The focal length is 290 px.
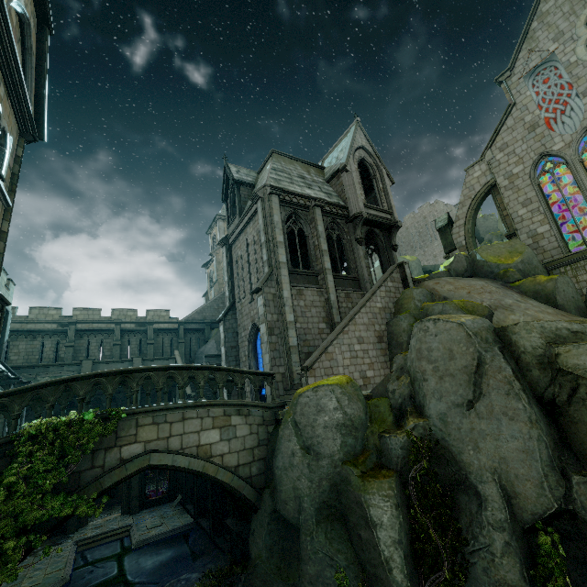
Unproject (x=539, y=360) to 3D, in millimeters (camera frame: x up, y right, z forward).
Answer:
(-1653, 6037, 7195)

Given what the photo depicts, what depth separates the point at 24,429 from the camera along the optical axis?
7.15 metres

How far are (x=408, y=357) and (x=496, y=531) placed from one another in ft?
14.7

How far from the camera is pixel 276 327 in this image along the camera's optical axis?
1546cm

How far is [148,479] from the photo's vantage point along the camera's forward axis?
1144 inches

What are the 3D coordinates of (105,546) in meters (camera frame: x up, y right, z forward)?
(-14.53, -10.78, 16.88)

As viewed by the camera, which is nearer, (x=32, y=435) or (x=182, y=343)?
(x=32, y=435)

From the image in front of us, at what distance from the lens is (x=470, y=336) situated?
8047mm

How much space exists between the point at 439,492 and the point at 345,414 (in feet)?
9.75

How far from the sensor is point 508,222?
2083 centimetres

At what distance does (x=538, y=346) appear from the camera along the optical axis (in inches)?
287

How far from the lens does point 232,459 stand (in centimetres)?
966

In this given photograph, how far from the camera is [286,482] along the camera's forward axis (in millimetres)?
8836

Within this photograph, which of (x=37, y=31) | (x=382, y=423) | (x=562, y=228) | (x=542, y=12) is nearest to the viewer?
(x=382, y=423)

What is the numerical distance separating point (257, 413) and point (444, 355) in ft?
21.5

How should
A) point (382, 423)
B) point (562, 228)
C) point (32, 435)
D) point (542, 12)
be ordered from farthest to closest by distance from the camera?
1. point (562, 228)
2. point (542, 12)
3. point (382, 423)
4. point (32, 435)

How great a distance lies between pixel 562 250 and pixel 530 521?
17.8 meters

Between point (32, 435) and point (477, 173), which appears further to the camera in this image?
point (477, 173)

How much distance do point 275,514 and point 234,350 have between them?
493 inches

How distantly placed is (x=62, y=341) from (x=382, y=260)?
2811cm

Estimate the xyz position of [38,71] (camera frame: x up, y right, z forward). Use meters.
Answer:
(9.96, -11.44, 13.20)

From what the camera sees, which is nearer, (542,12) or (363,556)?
(363,556)

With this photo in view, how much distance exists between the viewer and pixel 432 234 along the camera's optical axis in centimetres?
5134
